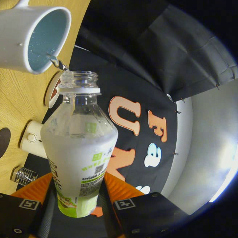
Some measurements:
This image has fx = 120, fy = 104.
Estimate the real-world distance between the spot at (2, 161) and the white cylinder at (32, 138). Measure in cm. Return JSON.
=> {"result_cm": 13.0}
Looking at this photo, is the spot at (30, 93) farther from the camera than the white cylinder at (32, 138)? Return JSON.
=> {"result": false}
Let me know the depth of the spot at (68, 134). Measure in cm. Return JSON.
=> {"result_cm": 6.6}
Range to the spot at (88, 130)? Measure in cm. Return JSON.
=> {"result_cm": 7.1}
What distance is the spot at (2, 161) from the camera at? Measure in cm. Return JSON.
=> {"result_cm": 18.0}
